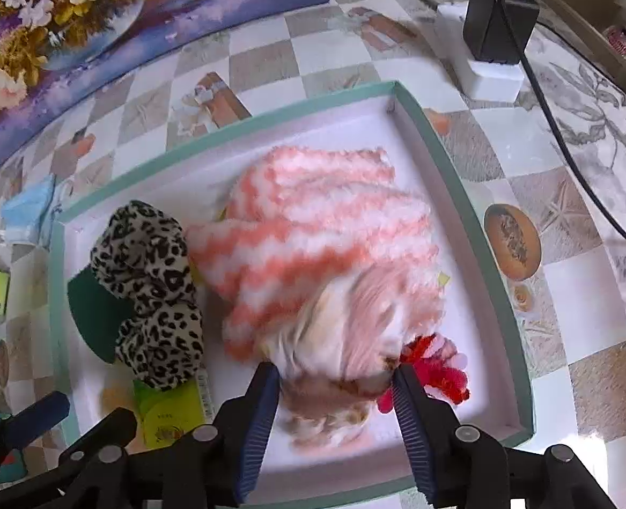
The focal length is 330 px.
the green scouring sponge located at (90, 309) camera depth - 18.1 cm
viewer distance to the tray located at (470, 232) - 16.9 cm
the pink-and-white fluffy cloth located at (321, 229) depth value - 14.5 cm
